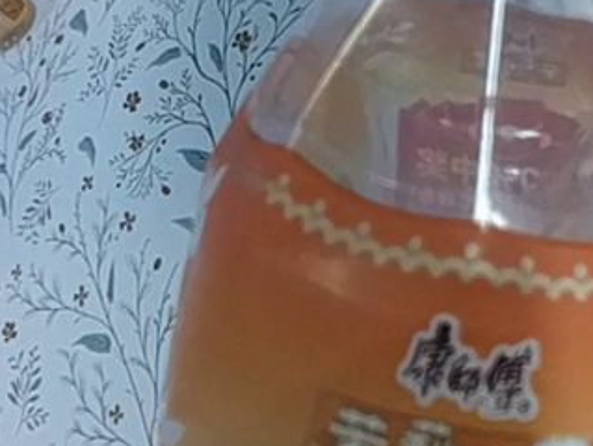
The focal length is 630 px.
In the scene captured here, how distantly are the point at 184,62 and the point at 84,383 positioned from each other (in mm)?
235

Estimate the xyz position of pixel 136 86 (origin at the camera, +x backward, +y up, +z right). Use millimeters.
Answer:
(-457, 100, -121)

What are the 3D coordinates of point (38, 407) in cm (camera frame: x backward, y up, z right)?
(-41.7, -13.4, -18.5)

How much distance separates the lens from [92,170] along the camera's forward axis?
0.452m

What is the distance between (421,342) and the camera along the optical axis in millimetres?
46

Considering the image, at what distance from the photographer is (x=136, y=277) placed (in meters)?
0.408

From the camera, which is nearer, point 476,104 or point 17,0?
point 476,104

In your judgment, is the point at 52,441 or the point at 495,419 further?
the point at 52,441

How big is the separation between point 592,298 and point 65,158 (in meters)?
0.473

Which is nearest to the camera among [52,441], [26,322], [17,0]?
[52,441]

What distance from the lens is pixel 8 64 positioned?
0.544 m

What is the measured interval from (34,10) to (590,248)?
1.969 ft

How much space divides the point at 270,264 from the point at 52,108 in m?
0.492

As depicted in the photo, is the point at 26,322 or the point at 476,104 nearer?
the point at 476,104

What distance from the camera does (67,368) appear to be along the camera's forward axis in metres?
0.414

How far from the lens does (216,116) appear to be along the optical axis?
0.416m

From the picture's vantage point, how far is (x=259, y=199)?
0.056 m

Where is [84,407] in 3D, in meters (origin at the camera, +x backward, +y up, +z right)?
(-0.399, -0.125, -0.143)

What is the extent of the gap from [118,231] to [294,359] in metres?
0.395

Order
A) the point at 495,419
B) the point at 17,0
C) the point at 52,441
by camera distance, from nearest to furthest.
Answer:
1. the point at 495,419
2. the point at 52,441
3. the point at 17,0

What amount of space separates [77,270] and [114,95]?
13.5 cm

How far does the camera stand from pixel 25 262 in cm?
45.9

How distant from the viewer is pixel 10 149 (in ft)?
1.654
